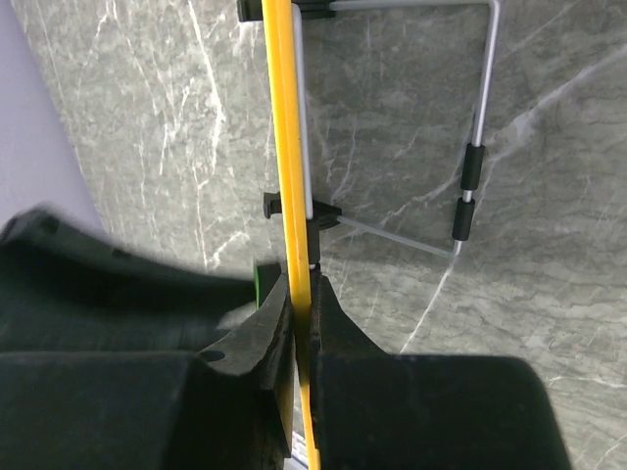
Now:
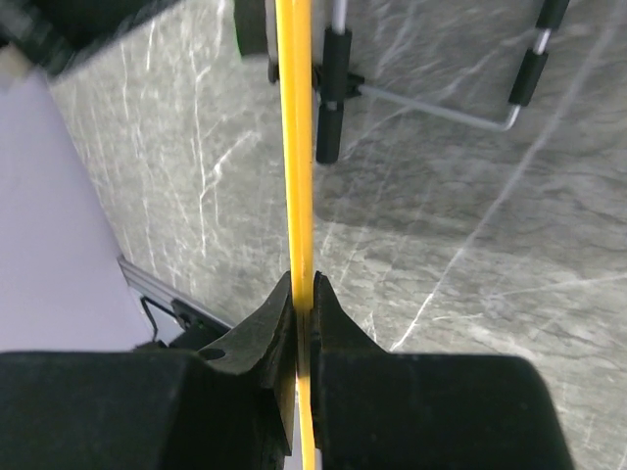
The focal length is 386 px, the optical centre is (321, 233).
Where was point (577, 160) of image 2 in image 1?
[476, 287]
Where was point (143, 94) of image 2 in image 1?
[157, 191]
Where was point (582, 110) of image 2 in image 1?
[473, 252]
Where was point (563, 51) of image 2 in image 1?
[454, 210]
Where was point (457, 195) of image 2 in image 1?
[397, 301]
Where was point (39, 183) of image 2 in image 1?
hidden
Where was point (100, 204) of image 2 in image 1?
hidden
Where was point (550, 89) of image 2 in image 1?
[449, 234]
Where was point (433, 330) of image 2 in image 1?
hidden
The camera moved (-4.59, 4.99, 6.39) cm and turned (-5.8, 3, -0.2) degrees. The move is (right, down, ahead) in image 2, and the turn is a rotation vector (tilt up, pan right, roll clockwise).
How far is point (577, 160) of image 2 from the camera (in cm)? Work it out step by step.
In image 1: (476, 287)
Lens distortion: small
With the camera's turn undone = (476, 287) rotated by (5.8, -3, 0.2) degrees = (452, 247)
Disparity in x = 452 - 577 = -125 px
Pixels from centre = 452 - 321 = 131 px
Depth = (focal length * move right - pixels from centre * move ahead) / disparity = (386 * (-4.59) - 131 * 6.39) / (-125) = (-1771.74 - 837.09) / (-125) = -2608.83 / (-125) = 20.9 cm
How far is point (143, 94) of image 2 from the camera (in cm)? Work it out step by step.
In image 1: (157, 191)
Lens distortion: small
With the camera's turn undone = (157, 191) rotated by (5.8, -3, 0.2) degrees = (130, 149)
Disparity in y = 149 - 94 = 55 px
Pixels from centre = 149 - 233 = -84 px
Depth = (focal length * move down - pixels from centre * move ahead) / disparity = (386 * 4.99 - (-84) * 6.39) / 55 = (1926.14 - (-536.76)) / 55 = 2462.9 / 55 = 44.8 cm
